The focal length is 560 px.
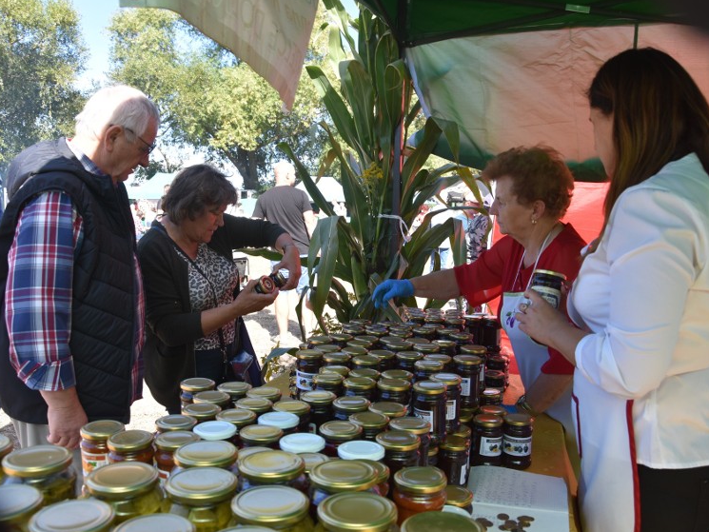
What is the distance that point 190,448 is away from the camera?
110cm

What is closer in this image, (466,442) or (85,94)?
(466,442)

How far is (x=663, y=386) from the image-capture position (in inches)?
56.4

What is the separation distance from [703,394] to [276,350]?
2146mm

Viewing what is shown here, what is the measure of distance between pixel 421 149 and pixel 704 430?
88.0 inches

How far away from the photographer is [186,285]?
263 cm

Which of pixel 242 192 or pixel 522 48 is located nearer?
pixel 522 48

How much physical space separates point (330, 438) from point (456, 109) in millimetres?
3134

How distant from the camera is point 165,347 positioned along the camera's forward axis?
8.66 ft

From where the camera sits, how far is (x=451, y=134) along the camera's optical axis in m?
2.98

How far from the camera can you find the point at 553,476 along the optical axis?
1764mm

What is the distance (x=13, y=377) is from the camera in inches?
75.9

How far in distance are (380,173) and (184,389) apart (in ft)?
6.40

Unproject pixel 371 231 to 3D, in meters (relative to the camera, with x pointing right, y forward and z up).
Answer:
(0.10, 3.39, 0.21)

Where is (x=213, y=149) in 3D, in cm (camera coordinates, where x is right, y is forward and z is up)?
(-803, 3203, 662)

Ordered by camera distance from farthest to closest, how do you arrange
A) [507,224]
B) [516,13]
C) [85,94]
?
[85,94]
[516,13]
[507,224]

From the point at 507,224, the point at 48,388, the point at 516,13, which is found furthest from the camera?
the point at 516,13

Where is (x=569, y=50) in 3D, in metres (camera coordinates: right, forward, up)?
(1.38, 3.62, 1.38)

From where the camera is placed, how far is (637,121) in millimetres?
1500

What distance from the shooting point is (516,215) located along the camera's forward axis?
2505 millimetres

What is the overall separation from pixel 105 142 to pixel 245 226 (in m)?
1.21

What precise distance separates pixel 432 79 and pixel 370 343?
2.19m

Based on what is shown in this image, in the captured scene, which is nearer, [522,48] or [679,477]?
[679,477]
